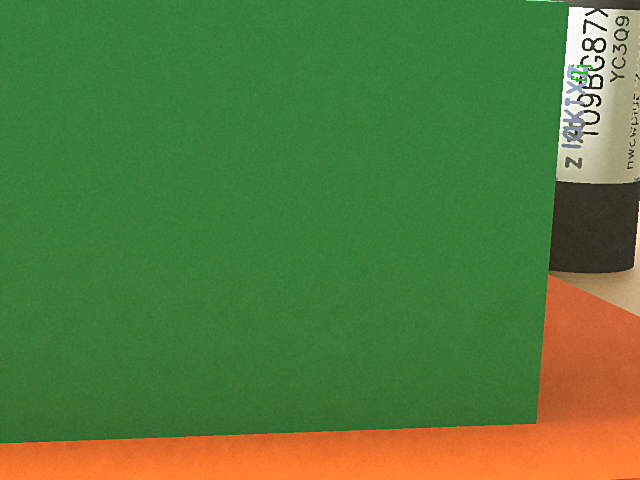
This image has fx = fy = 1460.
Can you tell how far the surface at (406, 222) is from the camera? 39.8 cm
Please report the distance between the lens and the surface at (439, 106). 39.4 cm
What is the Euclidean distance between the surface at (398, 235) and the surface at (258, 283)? 4.1 cm
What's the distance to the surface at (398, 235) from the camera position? 39.8 cm
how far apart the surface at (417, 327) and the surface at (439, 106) 6.1 cm
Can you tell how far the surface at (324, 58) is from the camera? 38.3 cm
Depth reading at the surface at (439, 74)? 39.2 cm
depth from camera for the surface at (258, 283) 39.0 cm
